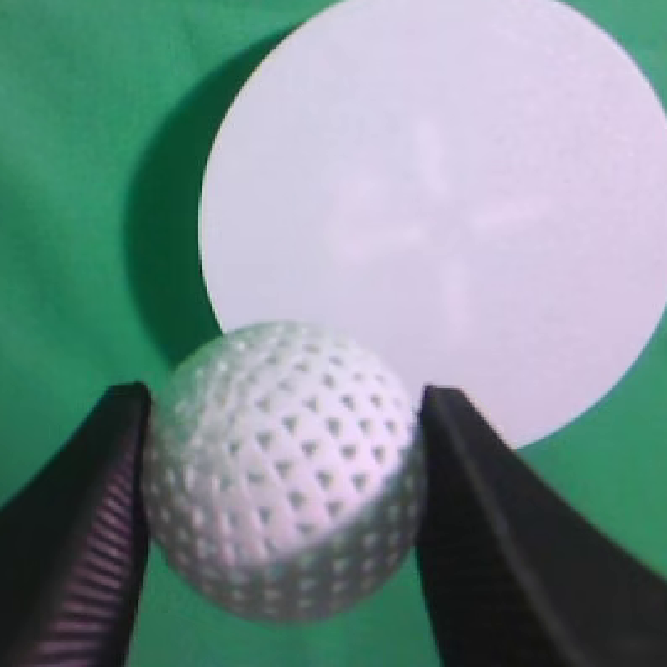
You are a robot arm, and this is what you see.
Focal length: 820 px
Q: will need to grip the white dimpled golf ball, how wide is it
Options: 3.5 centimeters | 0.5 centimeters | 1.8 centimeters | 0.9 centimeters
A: 3.5 centimeters
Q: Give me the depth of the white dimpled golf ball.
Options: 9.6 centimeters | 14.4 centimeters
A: 9.6 centimeters
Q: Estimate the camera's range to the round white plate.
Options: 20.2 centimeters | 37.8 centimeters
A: 20.2 centimeters
